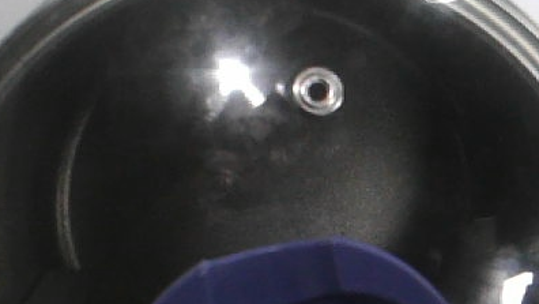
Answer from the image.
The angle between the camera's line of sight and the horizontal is 81 degrees.
